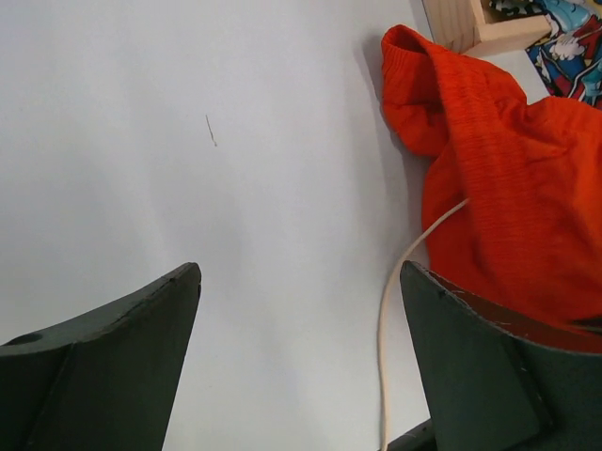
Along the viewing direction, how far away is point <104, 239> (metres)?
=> 0.258
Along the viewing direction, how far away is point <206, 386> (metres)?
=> 0.280
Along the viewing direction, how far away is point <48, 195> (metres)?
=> 0.246
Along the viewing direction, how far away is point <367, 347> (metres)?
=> 0.337
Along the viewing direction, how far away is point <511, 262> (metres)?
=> 0.300
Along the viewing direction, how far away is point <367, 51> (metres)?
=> 0.354
